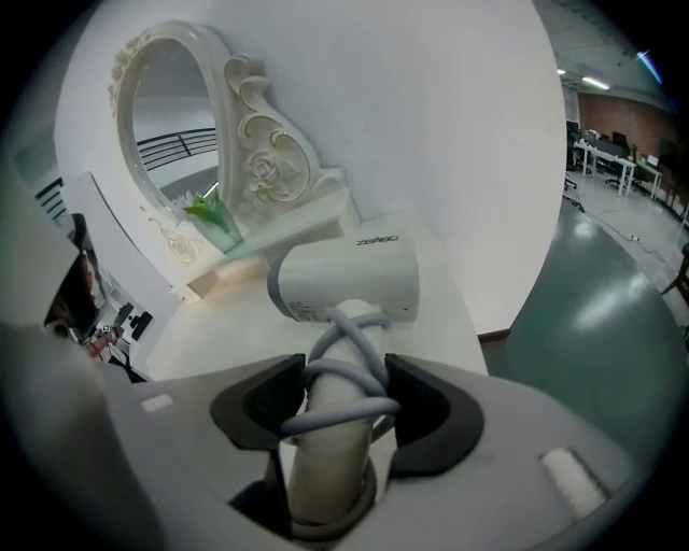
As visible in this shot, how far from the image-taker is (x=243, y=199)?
306 mm

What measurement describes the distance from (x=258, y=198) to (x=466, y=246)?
1.554ft

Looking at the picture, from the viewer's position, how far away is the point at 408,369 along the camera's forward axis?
0.251 feet

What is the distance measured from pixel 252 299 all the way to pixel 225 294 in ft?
0.450

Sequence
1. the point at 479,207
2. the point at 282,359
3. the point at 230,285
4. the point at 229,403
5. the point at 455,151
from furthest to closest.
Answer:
1. the point at 230,285
2. the point at 479,207
3. the point at 455,151
4. the point at 282,359
5. the point at 229,403

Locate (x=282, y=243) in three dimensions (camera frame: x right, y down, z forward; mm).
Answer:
(-95, -46, 233)

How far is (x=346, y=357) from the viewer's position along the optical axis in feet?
0.294

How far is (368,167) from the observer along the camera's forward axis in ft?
0.864

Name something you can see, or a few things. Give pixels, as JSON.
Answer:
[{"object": "dryer", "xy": [350, 283]}]

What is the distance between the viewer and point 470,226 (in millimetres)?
297

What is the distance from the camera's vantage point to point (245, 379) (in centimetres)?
6.2

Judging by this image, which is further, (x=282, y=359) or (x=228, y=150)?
(x=228, y=150)

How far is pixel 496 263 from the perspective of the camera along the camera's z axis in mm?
329

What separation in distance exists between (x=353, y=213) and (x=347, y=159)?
0.334 ft

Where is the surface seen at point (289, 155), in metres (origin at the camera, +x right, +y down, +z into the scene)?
(-0.099, -0.206, 0.238)

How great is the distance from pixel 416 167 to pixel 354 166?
110 mm

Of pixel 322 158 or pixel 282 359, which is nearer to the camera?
pixel 282 359

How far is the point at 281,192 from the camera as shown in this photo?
0.934 ft
